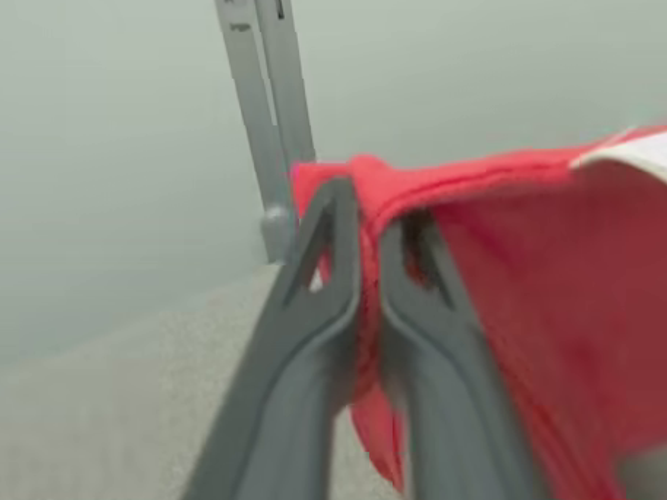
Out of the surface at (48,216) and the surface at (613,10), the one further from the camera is the surface at (613,10).
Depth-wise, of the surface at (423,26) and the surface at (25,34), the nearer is the surface at (25,34).
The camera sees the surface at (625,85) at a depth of 99.0 centimetres.
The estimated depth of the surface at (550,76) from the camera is 92.7 centimetres.
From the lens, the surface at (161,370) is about 48.9 centimetres away.
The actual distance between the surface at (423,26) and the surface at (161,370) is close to 52.3 centimetres.
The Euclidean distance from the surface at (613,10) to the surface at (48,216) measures 75.0 centimetres.
